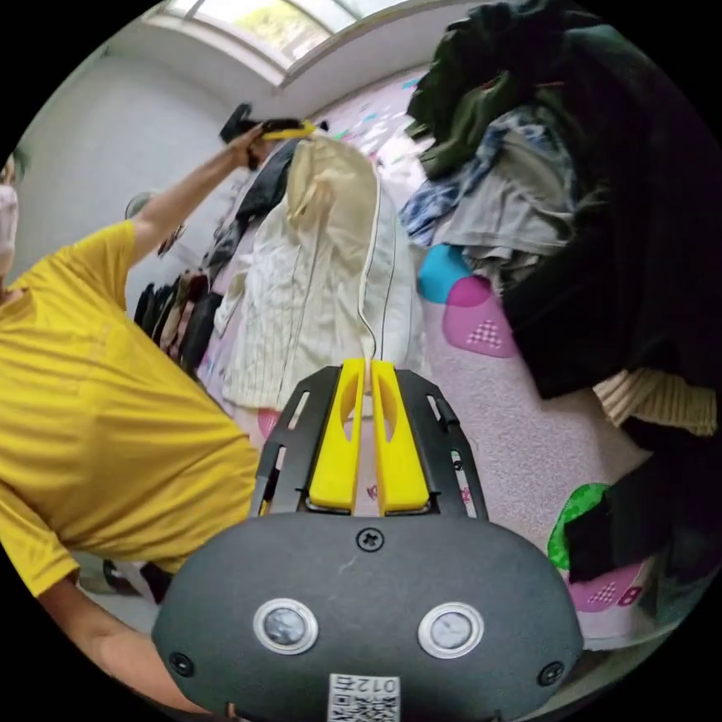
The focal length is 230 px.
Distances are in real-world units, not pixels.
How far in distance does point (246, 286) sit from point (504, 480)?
78.2 centimetres

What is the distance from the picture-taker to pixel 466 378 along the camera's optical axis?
27.4 cm

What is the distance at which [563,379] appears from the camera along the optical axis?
0.621 ft

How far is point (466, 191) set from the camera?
11.31 inches

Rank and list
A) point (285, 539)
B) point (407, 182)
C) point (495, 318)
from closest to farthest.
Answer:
point (285, 539), point (495, 318), point (407, 182)

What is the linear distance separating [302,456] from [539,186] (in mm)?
358

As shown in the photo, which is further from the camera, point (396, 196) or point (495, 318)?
point (396, 196)

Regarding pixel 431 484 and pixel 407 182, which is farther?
pixel 407 182

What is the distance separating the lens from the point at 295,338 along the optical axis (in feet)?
1.53

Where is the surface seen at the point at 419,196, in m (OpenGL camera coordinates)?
(0.107, 0.305, -0.361)

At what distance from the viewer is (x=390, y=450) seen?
0.07 metres

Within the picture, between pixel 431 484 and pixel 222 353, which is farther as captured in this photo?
pixel 222 353

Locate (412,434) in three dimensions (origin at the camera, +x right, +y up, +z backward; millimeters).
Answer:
(18, -26, -78)

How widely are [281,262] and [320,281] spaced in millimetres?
229

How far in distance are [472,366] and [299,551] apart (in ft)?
0.92

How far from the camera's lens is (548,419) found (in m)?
0.21

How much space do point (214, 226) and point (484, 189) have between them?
1860 mm

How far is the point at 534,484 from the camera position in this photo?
19.8 cm

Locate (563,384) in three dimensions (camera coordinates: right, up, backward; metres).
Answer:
(0.215, -0.025, -0.190)

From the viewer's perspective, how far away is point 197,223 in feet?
4.19

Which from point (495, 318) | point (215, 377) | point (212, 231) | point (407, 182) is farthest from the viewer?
point (212, 231)

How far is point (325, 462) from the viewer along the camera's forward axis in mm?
68

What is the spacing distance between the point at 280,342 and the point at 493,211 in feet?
1.51
